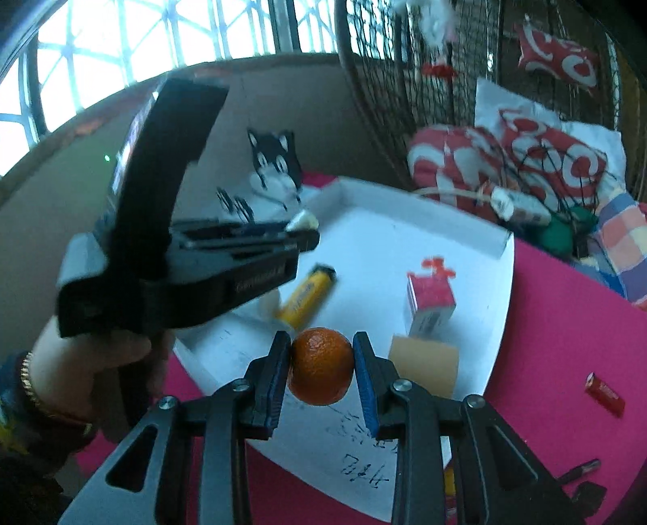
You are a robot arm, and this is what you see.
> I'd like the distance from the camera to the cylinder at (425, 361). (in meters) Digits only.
0.139
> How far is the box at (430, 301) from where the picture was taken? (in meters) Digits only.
0.169
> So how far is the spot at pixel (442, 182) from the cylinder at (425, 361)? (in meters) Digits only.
0.298
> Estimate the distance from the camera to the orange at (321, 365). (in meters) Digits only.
0.102
